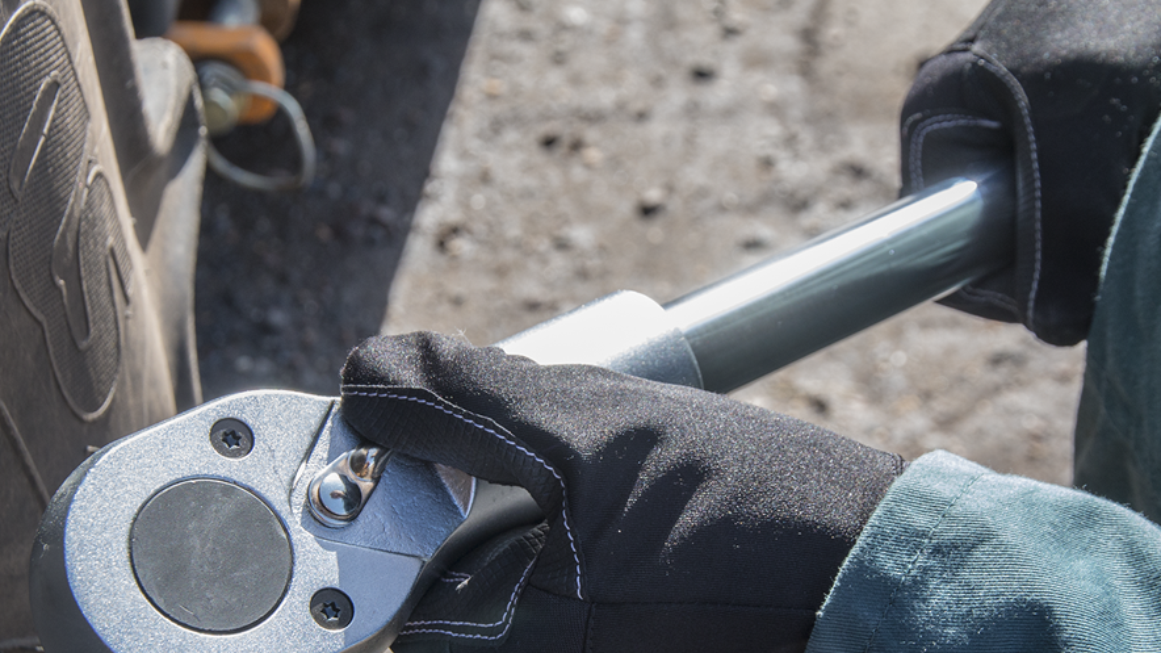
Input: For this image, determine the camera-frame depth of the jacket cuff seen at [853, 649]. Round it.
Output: 63 centimetres
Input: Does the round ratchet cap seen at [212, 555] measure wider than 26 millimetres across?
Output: Yep
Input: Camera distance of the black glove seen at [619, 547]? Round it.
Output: 64 centimetres
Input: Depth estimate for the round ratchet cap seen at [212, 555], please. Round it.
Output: 63 centimetres
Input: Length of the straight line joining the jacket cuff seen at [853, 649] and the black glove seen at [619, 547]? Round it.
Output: 8 centimetres
